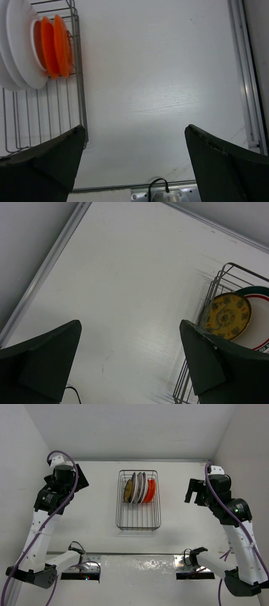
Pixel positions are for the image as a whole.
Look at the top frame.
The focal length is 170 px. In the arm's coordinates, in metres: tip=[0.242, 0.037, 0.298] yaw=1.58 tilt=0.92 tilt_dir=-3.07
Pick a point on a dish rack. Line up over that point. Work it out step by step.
Dish rack: at (78, 80)
Going straight down, the gripper lands at: (144, 119)
Offset right in the picture ≈ -0.186 m
Offset up in the picture ≈ 0.111 m
Picture right, in the arm's axes = (cos(yaw), sin(yaw)) = (cos(1.58), sin(1.58)) = (-0.009, 1.000)
Picture up, in the arm's axes = (-sin(yaw), cos(yaw)) = (-1.000, -0.009)
Move = offset right · picture right + offset up · picture up = -0.186 · (-0.009, 1.000) + 0.111 · (-1.000, -0.009) = (-0.109, -0.187) m
Target = tip + move = (0.242, 0.037) + (-0.109, -0.187) = (0.133, -0.150) m
Length of the move = √((-0.109)² + (-0.187)²) = 0.216 m
Lined up before the move (within 0.02 m)? 0.216 ≥ 0.02, so no
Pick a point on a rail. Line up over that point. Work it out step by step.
Rail: at (244, 71)
Going straight down, the gripper lands at: (144, 119)
Offset right in the picture ≈ 0.273 m
Offset up in the picture ≈ 0.127 m
Picture right, in the arm's axes = (cos(yaw), sin(yaw)) = (cos(1.58), sin(1.58)) = (-0.009, 1.000)
Picture up, in the arm's axes = (-sin(yaw), cos(yaw)) = (-1.000, -0.009)
Move = offset right · picture right + offset up · picture up = 0.273 · (-0.009, 1.000) + 0.127 · (-1.000, -0.009) = (-0.129, 0.272) m
Target = tip + move = (0.242, 0.037) + (-0.129, 0.272) = (0.113, 0.309) m
Length of the move = √((-0.129)² + 0.272²) = 0.301 m
Lined up before the move (within 0.02 m)? 0.301 ≥ 0.02, so no
